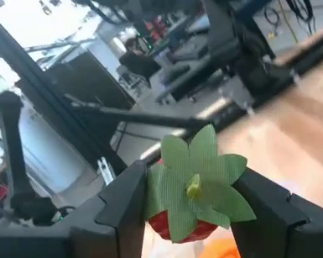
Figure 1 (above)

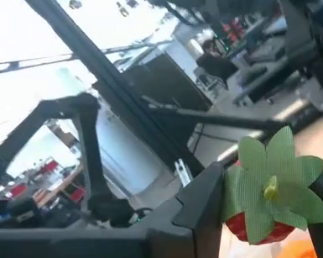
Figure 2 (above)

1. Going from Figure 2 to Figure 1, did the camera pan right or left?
Right.
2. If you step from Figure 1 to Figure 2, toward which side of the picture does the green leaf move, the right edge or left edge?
Right edge.
